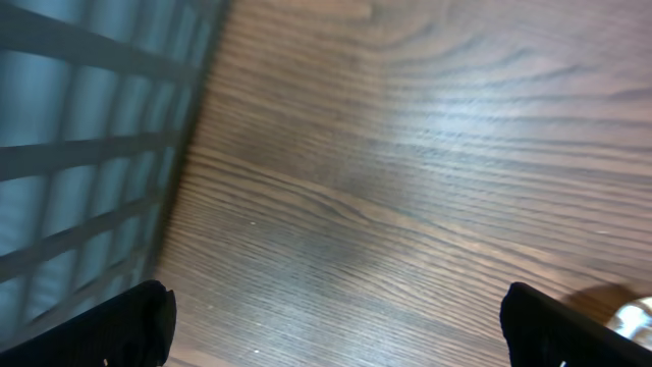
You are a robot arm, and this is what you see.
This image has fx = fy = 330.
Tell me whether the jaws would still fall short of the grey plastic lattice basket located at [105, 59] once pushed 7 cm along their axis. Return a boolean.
False
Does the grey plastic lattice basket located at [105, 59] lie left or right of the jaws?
My answer: left.
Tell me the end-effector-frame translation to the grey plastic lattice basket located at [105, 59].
Move the gripper 7.5 cm left, 6.1 cm up and 4.9 cm forward.
